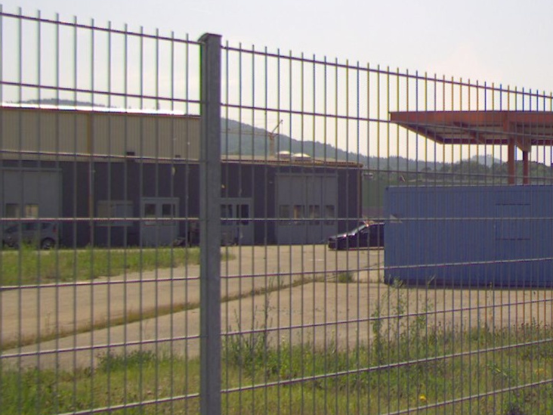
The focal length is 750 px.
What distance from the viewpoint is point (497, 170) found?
3.47 metres

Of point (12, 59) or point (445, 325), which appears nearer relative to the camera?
point (12, 59)

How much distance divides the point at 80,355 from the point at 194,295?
8.15 metres

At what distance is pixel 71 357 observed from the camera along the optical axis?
10.3 metres

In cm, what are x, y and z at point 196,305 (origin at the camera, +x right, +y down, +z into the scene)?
(-156, 193, 1591)

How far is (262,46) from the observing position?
2.84 metres

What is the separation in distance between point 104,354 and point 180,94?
26.7ft

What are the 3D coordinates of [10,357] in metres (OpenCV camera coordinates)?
(-3.26, 1.83, 10.34)

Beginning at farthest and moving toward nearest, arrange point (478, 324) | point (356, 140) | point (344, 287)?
point (344, 287) > point (478, 324) > point (356, 140)

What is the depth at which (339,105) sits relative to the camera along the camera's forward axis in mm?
3066

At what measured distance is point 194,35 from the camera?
8.96 feet

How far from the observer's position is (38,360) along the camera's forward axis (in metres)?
10.1

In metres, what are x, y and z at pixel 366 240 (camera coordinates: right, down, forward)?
(4.89, 1.66, 40.05)

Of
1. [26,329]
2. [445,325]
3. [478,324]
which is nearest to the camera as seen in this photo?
[478,324]

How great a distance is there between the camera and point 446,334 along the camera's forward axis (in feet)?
32.4

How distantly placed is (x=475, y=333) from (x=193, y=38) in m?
8.19

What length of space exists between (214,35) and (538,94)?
1432mm

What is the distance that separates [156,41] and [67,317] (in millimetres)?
12596

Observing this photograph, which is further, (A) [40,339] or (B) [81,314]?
(B) [81,314]

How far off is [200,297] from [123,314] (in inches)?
135

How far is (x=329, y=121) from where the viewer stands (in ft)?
9.95

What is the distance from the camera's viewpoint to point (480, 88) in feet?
11.3

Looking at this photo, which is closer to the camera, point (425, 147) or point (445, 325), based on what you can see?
point (425, 147)
